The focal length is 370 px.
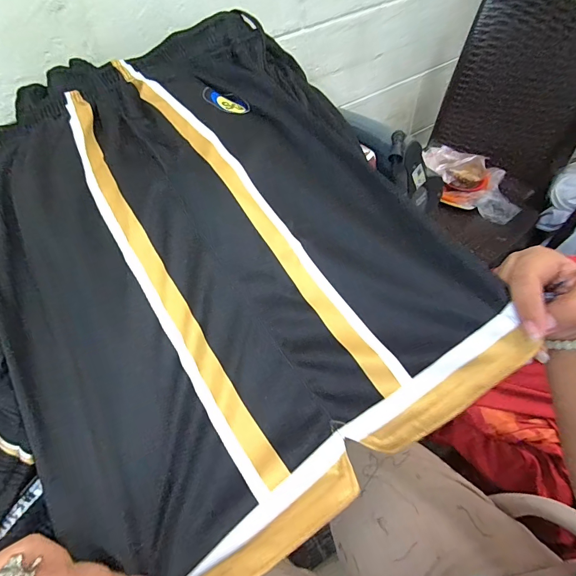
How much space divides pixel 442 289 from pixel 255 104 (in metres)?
0.281

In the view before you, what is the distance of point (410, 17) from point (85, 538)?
1.059 metres

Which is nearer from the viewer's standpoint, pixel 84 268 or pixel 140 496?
pixel 140 496

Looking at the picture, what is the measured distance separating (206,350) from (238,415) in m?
0.051

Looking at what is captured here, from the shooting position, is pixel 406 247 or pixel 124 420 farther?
pixel 406 247

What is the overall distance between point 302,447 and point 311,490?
2.6 centimetres

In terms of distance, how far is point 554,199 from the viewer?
2.874ft

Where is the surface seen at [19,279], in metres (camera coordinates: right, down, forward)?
(-0.229, -0.008, 0.324)

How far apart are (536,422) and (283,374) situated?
1.229 ft

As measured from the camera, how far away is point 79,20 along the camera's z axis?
527 mm

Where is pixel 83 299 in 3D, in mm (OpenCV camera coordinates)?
(-158, 8, 293)

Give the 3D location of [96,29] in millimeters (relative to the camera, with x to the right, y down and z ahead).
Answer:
(-286, -389, 546)

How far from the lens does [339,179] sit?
0.338 metres

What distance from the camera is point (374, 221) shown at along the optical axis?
0.319 meters

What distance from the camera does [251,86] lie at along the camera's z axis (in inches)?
16.10

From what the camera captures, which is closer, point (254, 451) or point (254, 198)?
point (254, 451)

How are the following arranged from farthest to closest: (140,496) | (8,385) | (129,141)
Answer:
(129,141), (8,385), (140,496)

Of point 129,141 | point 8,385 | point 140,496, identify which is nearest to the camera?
point 140,496

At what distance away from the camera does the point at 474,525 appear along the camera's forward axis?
42.5cm

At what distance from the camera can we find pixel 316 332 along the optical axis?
0.943 feet

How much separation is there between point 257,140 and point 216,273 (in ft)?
0.478

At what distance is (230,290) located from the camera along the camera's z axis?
0.292 m

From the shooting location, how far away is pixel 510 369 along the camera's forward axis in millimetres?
253
